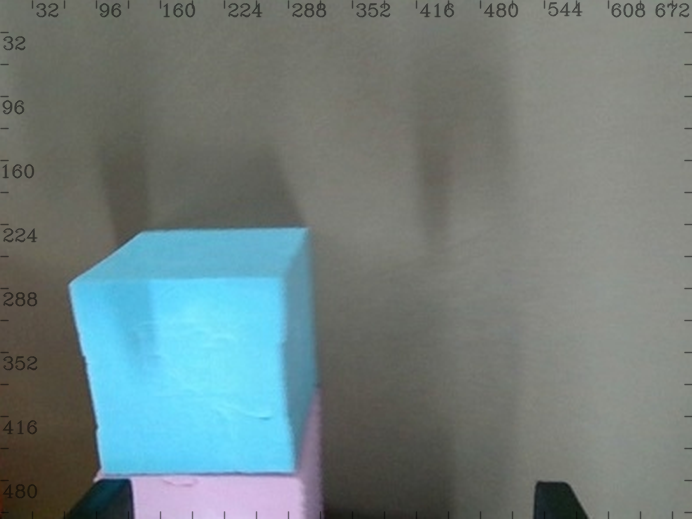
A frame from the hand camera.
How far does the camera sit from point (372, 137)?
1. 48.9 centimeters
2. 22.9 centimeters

2

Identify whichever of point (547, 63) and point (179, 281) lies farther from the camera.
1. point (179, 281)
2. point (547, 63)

2

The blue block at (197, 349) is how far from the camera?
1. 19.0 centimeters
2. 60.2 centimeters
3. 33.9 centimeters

1

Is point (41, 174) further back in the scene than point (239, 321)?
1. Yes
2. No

1

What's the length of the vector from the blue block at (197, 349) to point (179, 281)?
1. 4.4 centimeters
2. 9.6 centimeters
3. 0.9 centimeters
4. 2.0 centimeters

4

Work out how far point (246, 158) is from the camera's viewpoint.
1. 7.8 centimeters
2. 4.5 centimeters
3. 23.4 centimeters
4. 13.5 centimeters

3

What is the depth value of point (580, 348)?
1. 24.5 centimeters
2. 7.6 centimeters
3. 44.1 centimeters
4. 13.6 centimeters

1

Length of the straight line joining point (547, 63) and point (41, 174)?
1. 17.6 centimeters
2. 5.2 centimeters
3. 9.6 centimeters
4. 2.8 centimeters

1

